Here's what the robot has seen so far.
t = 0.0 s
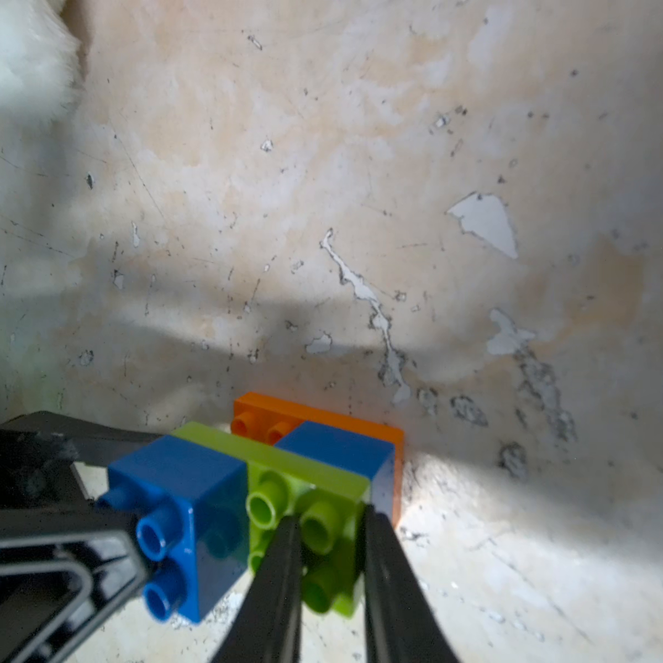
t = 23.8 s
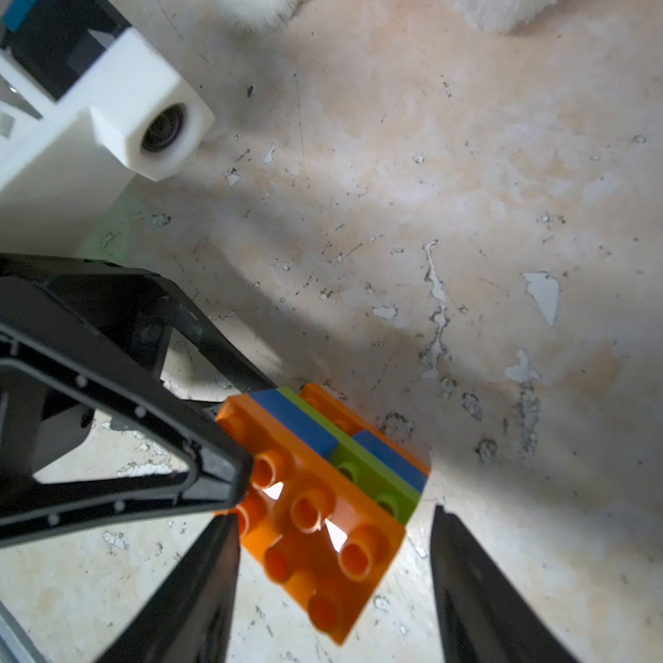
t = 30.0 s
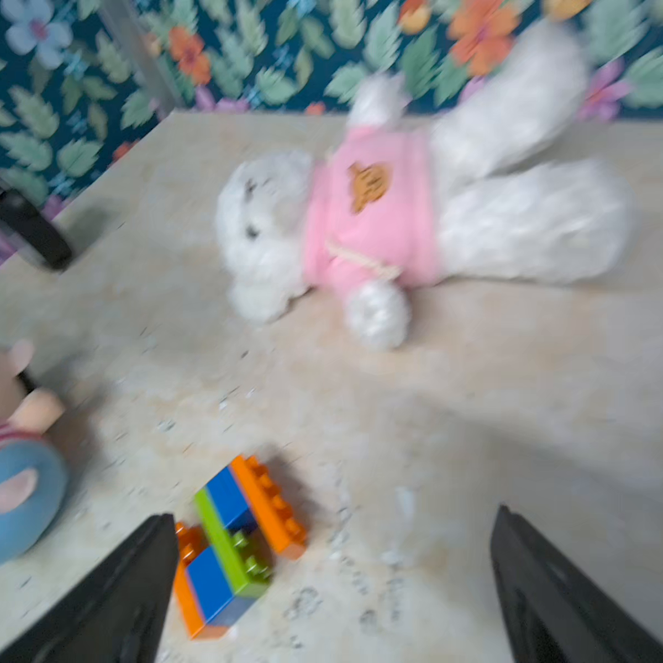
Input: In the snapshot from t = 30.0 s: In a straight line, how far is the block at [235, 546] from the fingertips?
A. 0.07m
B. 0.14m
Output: B
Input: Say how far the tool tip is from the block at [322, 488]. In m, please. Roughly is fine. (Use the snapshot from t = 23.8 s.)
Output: 0.01m.
